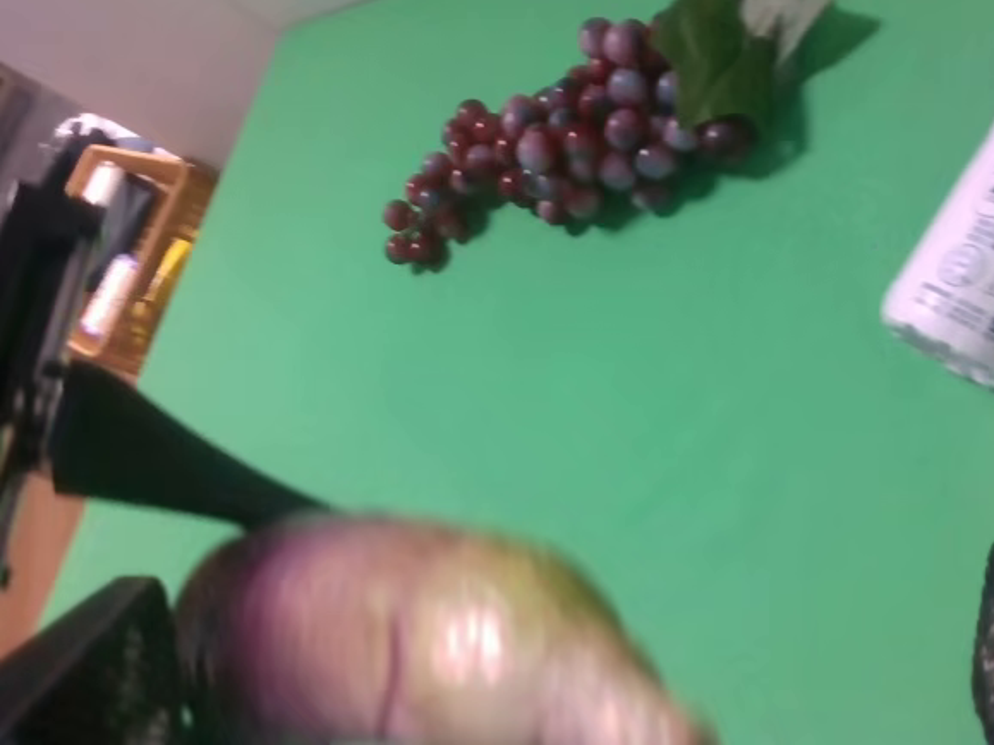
- hand lateral shift for the bottle near x=986, y=289: Right: 129 millimetres
- jaw tips to the bottle near x=986, y=289 forward along the approach axis: 199 millimetres
